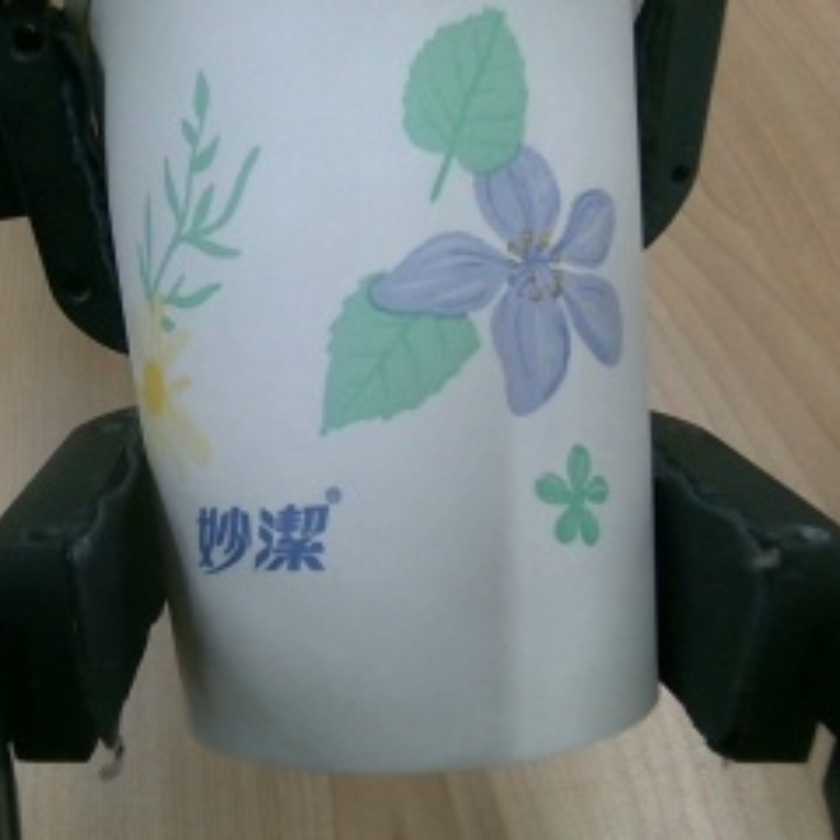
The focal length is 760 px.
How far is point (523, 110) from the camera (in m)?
0.065
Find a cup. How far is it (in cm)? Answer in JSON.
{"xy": [404, 435], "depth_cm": 6.4}
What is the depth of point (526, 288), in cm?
6.6
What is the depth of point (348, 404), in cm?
6.4
